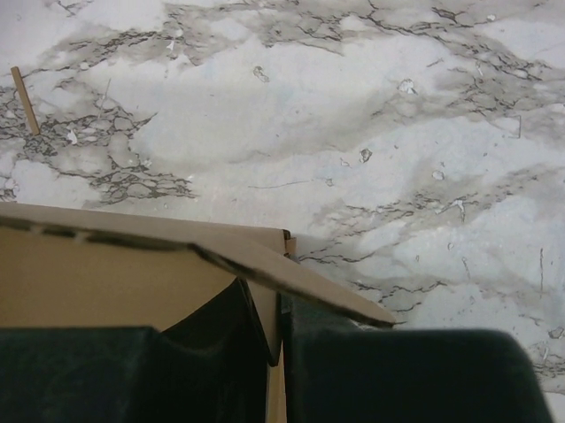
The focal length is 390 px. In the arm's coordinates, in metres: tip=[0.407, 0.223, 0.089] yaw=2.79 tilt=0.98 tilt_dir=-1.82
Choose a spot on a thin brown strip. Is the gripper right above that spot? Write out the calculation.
Thin brown strip: at (16, 70)
Going straight down, the gripper lands at: (302, 259)
Gap right in the picture ≈ -0.188 m
Gap up in the picture ≈ 0.127 m
Picture right, in the arm's axes = (cos(yaw), sin(yaw)) = (cos(2.79), sin(2.79)) = (-0.939, 0.344)
Picture up, in the arm's axes = (-sin(yaw), cos(yaw)) = (-0.344, -0.939)
Move = gap right · picture right + gap up · picture up = -0.188 · (-0.939, 0.344) + 0.127 · (-0.344, -0.939) = (0.133, -0.184) m
Target = tip + move = (0.407, 0.223) + (0.133, -0.184) = (0.540, 0.039) m
Distance to move = √(0.133² + (-0.184)²) = 0.227 m
Lined up (within 0.02 m)? 0.227 ≥ 0.02, so no
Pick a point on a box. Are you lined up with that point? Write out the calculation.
Box: at (24, 265)
Going straight down, the gripper lands at: (302, 259)
Gap right in the picture ≈ -0.171 m
Gap up in the picture ≈ -0.001 m
Picture right, in the arm's axes = (cos(yaw), sin(yaw)) = (cos(2.79), sin(2.79)) = (-0.939, 0.344)
Picture up, in the arm's axes = (-sin(yaw), cos(yaw)) = (-0.344, -0.939)
Move = gap right · picture right + gap up · picture up = -0.171 · (-0.939, 0.344) + (-0.001) · (-0.344, -0.939) = (0.161, -0.058) m
Target = tip + move = (0.407, 0.223) + (0.161, -0.058) = (0.568, 0.165) m
Distance to move = √(0.161² + (-0.058)²) = 0.171 m
Lined up (within 0.02 m)? 0.171 ≥ 0.02, so no
